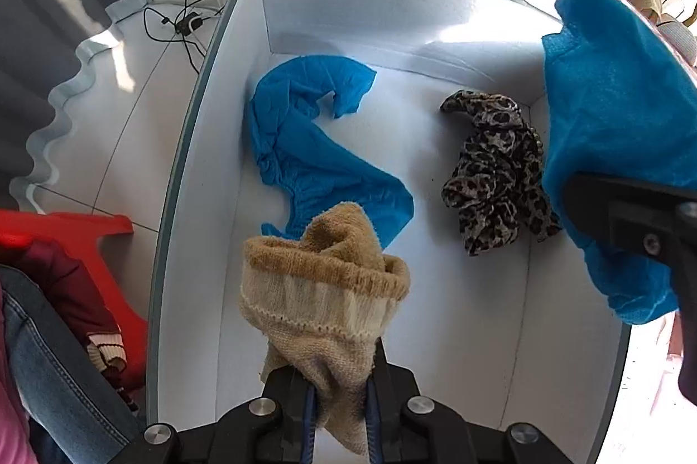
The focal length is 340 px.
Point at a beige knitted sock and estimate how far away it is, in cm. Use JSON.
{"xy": [324, 286], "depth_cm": 8.9}
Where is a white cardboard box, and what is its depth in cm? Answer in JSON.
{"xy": [212, 186], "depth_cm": 14.7}
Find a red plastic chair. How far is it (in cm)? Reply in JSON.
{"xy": [67, 231], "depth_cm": 44.0}
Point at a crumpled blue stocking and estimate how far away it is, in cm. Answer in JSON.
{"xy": [313, 153], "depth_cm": 17.5}
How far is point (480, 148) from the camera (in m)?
0.184
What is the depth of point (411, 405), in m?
0.077
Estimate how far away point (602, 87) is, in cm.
6.2
